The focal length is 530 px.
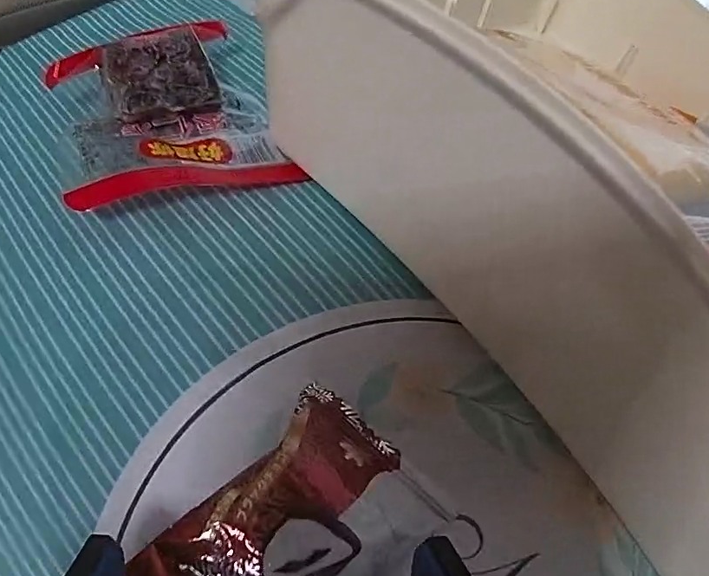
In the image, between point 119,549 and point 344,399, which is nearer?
point 119,549

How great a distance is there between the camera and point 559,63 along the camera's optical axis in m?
0.209

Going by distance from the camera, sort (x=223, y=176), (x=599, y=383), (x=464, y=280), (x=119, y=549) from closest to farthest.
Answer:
(x=119, y=549), (x=599, y=383), (x=464, y=280), (x=223, y=176)

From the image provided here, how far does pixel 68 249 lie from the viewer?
6.21 inches

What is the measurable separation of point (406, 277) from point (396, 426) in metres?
0.052

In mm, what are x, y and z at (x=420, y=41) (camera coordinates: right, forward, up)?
(17, 114, 57)

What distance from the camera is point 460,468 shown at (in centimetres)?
15.1

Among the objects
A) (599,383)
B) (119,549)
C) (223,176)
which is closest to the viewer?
(119,549)

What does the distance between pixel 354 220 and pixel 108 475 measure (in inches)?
4.58

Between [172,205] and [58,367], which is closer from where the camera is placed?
[58,367]

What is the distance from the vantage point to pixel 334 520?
129 mm

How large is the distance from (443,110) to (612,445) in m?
0.102

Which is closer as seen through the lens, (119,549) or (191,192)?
(119,549)

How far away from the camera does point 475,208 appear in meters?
0.136

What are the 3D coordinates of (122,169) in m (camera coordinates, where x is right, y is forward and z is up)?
(-0.073, 0.161, 0.042)

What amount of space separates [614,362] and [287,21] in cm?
12.6

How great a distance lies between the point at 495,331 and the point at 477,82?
0.250 feet

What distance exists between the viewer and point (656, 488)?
0.130 metres

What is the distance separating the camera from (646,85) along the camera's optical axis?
28.2 cm

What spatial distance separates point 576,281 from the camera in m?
0.122

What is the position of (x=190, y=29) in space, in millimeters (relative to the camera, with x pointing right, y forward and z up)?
(-60, 194, 110)

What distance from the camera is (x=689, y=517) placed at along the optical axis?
121 millimetres

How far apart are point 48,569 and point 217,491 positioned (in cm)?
5.2
